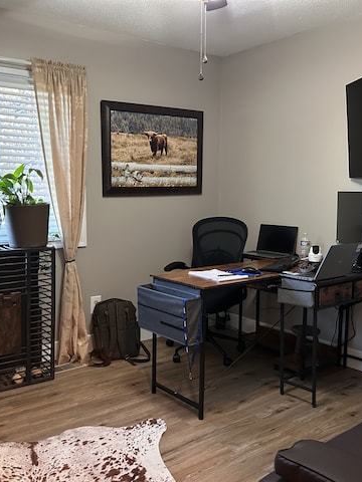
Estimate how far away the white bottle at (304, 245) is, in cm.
365.0
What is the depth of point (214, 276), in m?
2.977
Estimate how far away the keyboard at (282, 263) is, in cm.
326.2
